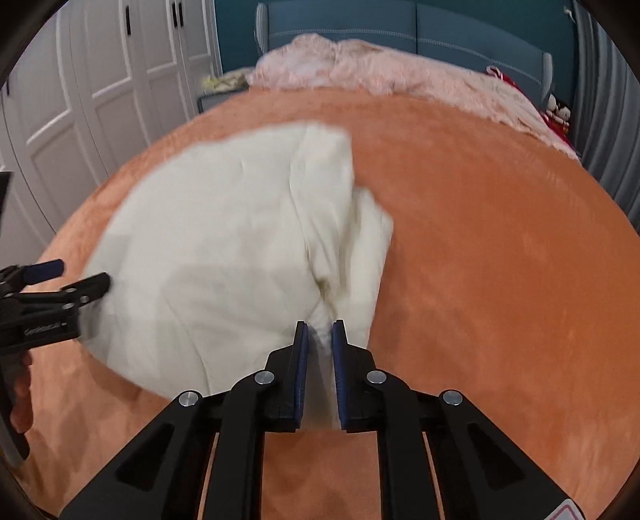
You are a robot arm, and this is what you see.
### Which of these is closer to the viewer: the point at x=406, y=69 or the point at x=175, y=427?
The point at x=175, y=427, by the look of it.

### Of the point at x=466, y=116 and the point at x=204, y=290, which lies nearer to the camera?
Pretty sure it's the point at x=204, y=290.

### Could you estimate how far the point at x=148, y=407 is from the camera? I need it in meters.
Close to 0.137 m.

